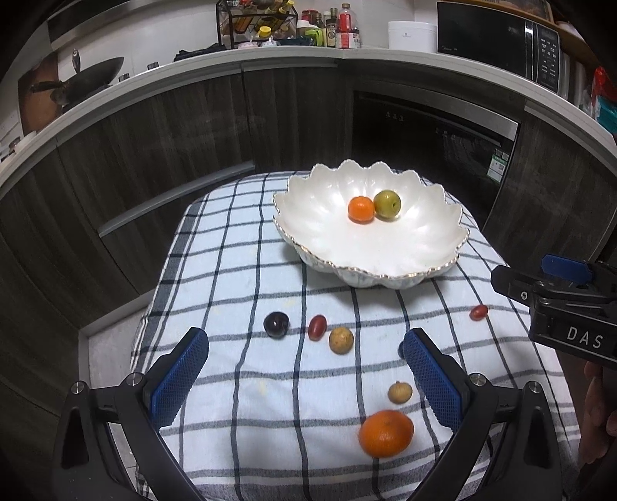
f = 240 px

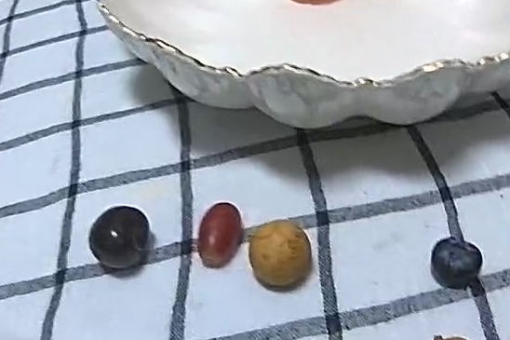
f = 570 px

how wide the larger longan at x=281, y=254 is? 2.5 cm
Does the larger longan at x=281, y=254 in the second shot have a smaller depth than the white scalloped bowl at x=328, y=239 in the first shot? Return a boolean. True
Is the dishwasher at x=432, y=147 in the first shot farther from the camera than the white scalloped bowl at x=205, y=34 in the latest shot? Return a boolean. True
